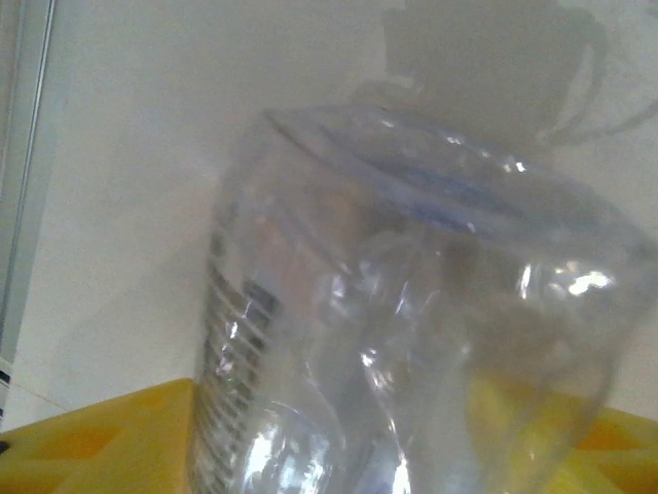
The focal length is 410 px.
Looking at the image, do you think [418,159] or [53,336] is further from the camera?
[53,336]

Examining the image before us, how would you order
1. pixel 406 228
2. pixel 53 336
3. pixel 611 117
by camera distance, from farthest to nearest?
pixel 53 336 > pixel 406 228 > pixel 611 117

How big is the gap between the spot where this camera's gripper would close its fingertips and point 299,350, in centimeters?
1.4

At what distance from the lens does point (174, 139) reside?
9.2cm

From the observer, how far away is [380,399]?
0.10m

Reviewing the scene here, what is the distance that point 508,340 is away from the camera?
92 mm

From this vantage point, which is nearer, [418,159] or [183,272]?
[418,159]

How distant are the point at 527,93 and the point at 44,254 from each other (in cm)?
13.3

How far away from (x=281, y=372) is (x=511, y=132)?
74 mm

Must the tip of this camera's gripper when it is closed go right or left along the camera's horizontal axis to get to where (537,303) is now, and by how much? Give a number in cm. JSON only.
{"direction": "right", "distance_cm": 4.4}

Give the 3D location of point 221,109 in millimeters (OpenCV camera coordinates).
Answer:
(-23, -29, 86)

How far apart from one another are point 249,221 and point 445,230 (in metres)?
0.04

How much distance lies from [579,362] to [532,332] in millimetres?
13

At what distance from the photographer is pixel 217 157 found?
9.1 cm

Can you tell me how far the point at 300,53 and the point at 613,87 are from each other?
0.05 meters

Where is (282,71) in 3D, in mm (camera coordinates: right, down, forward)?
(-9, -34, 79)

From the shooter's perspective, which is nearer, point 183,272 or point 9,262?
point 183,272

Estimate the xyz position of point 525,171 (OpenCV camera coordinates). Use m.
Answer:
(0.038, -0.014, 0.077)

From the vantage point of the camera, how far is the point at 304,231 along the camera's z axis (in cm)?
9.3

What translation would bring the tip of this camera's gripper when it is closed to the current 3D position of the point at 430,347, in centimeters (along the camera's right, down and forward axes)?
(2.2, -1.1, 0.1)

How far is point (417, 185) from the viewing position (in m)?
0.08

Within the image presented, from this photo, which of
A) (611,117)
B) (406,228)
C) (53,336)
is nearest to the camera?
(611,117)

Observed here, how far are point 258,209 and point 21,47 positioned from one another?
0.07m

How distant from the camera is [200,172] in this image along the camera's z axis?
3.67 inches

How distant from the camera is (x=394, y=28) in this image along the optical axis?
7.1 cm

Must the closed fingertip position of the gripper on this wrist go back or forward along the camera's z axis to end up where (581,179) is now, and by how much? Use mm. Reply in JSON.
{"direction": "back", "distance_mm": 20}

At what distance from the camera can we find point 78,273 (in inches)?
4.67
